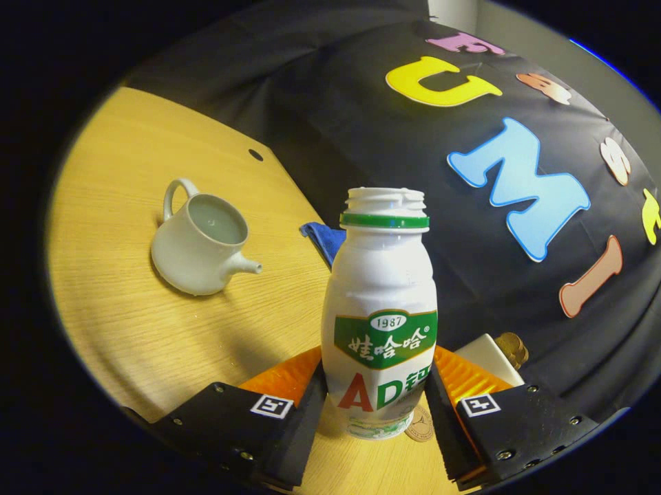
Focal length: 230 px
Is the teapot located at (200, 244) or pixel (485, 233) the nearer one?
Looks like the teapot located at (200, 244).

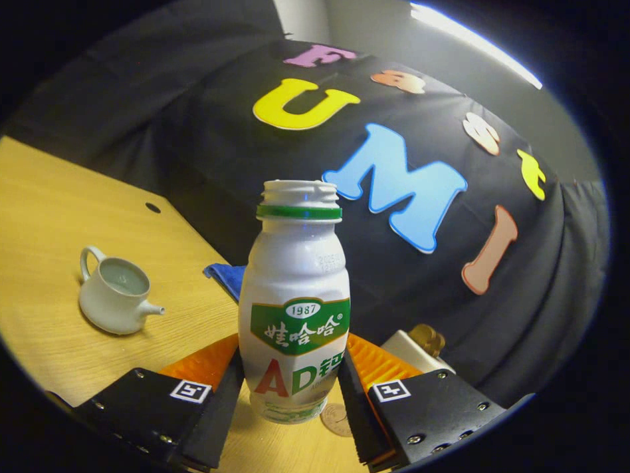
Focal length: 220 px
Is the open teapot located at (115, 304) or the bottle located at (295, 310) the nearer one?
Looks like the bottle.

